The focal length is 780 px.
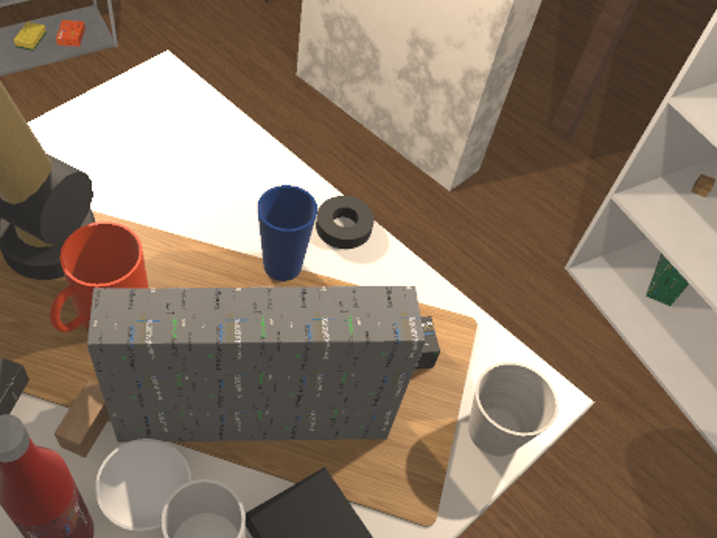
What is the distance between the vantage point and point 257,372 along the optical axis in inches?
26.38

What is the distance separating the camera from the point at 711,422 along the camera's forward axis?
6.126ft

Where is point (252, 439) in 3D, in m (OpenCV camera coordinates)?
(-0.108, 0.175, 0.783)

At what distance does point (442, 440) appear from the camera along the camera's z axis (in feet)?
2.683

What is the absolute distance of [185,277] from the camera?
89.6cm

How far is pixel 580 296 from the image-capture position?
6.724ft

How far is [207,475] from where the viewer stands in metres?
0.761

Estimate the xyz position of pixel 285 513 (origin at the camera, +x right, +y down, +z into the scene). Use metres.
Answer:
(-0.068, 0.227, 0.709)

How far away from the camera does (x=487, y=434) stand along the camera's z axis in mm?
780

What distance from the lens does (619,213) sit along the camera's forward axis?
1.963 meters

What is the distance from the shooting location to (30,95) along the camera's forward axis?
224.5cm

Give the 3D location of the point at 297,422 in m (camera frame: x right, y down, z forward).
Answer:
(-0.060, 0.151, 0.759)
